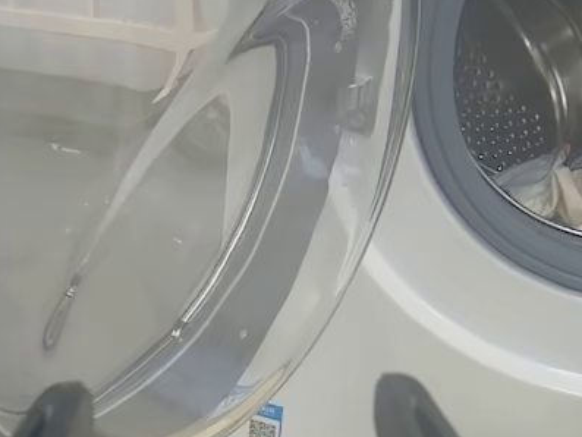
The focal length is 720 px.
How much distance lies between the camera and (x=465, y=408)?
0.563 meters

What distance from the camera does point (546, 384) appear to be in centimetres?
54.0

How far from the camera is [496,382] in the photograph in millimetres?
547

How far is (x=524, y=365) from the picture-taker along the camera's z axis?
1.794 ft

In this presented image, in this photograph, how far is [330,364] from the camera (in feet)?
1.909

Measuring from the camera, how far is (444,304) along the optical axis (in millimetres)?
549

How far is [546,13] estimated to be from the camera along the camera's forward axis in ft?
2.487

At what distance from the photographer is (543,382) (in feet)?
1.774
